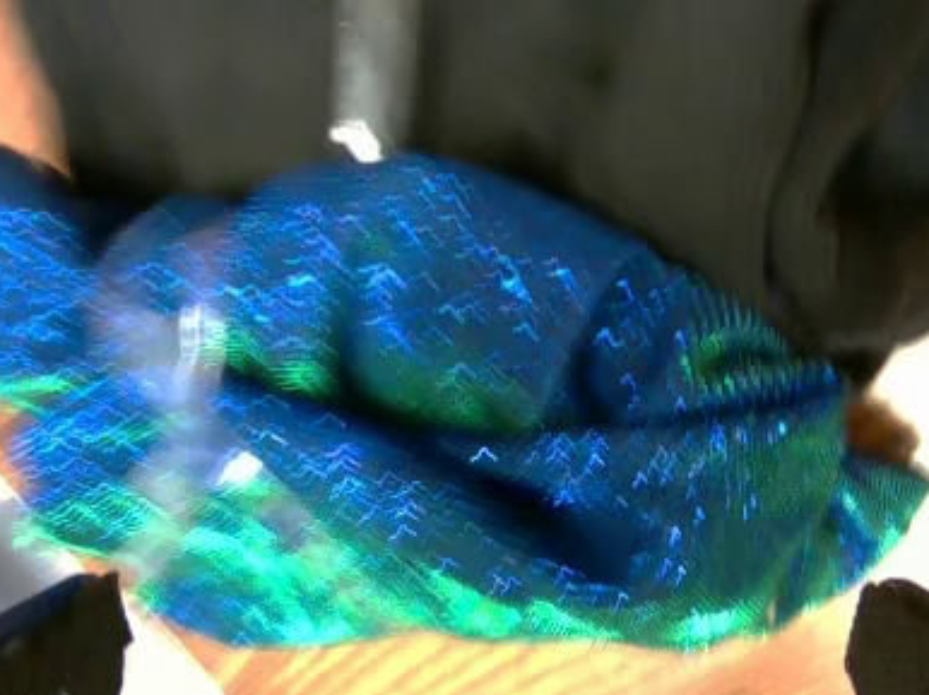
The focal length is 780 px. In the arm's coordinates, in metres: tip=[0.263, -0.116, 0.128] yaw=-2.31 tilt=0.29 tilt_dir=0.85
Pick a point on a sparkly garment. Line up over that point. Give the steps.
Sparkly garment: pixel (607, 482)
Where the gripper would land: (606, 322)
Error right in the image: about 0.005 m
Error up in the image: about -0.025 m
Image right, in the arm's axes = (cos(yaw), sin(yaw)) = (cos(-2.31), sin(-2.31)) = (-0.674, -0.739)
Image up, in the arm's axes = (-sin(yaw), cos(yaw)) = (0.739, -0.674)
Move = error right * image right + error up * image up = 0.005 * (-0.674, -0.739) + (-0.025) * (0.739, -0.674) = (-0.022, 0.013) m
Target = tip + move = (0.263, -0.116) + (-0.022, 0.013) = (0.241, -0.103) m
Length of the move = sqrt((-0.022)^2 + 0.013^2) = 0.026 m
Already lined up (within 0.02 m)? 0.026 >= 0.02, so no
